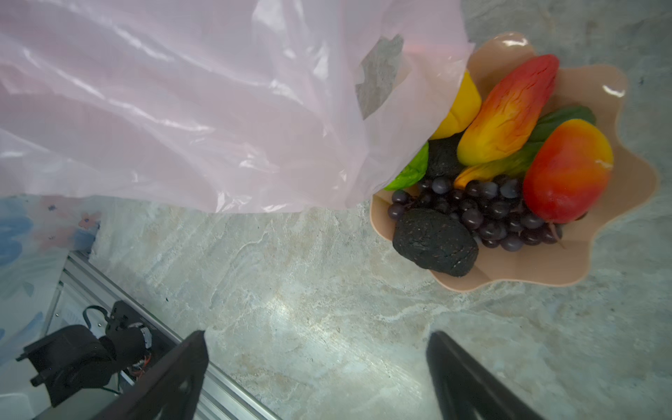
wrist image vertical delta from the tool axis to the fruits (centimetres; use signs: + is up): +6
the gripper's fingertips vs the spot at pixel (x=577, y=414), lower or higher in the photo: higher
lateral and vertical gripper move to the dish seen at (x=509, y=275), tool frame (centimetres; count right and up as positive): [+19, -8]
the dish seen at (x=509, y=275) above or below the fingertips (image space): above
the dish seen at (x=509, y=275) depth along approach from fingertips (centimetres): 13
